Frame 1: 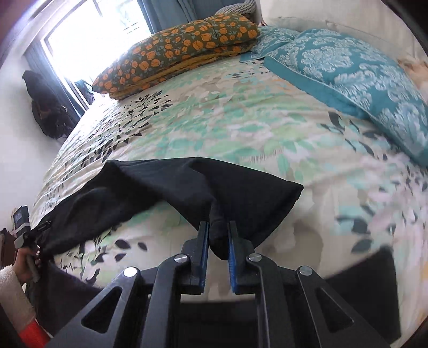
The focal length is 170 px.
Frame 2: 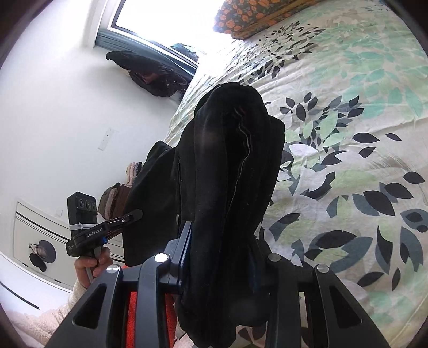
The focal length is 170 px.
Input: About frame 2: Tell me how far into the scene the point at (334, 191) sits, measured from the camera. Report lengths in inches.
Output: 6.2
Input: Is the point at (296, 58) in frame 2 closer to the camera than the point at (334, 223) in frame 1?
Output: Nope
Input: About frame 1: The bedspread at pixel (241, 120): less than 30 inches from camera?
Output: Yep
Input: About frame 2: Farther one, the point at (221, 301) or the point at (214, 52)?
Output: point at (214, 52)
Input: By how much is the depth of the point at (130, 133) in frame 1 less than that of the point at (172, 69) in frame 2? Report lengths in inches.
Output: 64.4
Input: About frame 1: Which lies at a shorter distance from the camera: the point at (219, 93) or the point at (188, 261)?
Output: point at (188, 261)
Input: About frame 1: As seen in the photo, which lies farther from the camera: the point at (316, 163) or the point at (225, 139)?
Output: point at (225, 139)
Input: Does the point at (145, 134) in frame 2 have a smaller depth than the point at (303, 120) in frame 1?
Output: Nope
